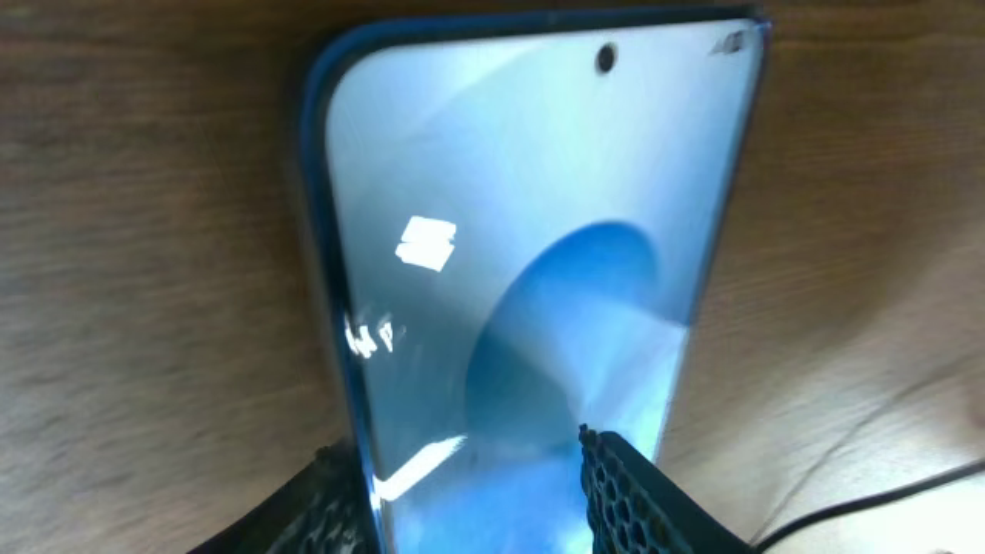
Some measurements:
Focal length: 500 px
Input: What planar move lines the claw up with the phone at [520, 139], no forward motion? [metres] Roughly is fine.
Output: right: 0.01, up: 0.06
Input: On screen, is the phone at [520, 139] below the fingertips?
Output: no
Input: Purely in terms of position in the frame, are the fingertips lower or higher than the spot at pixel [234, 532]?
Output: higher
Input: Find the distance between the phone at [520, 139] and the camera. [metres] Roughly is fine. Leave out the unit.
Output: 0.08
